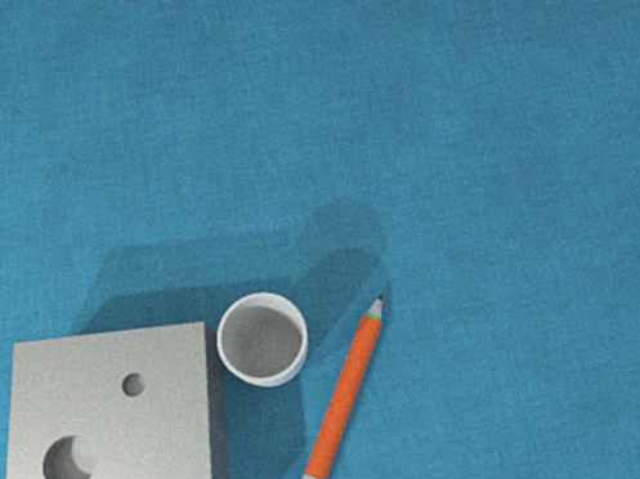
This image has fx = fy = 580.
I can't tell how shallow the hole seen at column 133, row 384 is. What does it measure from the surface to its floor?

0.8 centimeters

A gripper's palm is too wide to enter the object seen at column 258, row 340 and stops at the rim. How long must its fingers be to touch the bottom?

5.4 centimeters

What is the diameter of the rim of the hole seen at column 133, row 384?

1.3 centimeters

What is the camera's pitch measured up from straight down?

19°

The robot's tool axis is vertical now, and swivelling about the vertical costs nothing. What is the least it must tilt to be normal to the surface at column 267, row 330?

1°

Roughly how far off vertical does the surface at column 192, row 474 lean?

90°

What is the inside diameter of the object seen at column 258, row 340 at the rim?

4.4 centimeters

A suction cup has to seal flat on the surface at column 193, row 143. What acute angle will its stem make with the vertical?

0°

